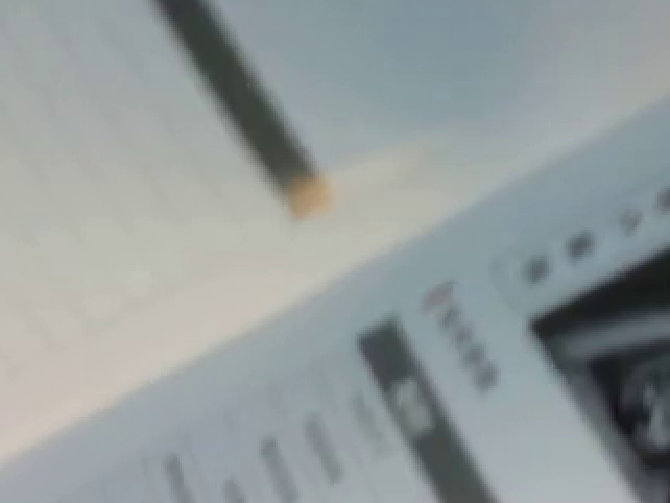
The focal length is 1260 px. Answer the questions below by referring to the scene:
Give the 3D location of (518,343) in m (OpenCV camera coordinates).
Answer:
(0.027, 0.014, 0.186)

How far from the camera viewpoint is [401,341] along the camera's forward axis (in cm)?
19.1

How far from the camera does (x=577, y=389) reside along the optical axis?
0.597 feet

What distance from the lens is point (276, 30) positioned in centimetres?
20.7

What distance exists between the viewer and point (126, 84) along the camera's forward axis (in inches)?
8.22

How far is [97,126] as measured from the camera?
208 mm

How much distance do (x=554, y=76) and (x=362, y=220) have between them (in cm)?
3.7

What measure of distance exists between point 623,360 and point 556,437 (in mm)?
15

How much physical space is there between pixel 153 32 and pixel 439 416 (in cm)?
7.9

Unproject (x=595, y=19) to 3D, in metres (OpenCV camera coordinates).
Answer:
(0.040, -0.035, 0.199)

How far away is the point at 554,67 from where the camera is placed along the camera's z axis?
0.198 metres

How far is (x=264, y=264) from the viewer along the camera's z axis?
0.201m

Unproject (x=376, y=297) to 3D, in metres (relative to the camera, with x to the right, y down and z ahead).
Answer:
(0.006, 0.007, 0.195)

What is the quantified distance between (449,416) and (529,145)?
0.044m

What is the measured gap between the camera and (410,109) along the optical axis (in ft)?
0.660

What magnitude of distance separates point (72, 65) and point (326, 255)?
5.4 centimetres

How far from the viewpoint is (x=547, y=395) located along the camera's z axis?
0.598 feet
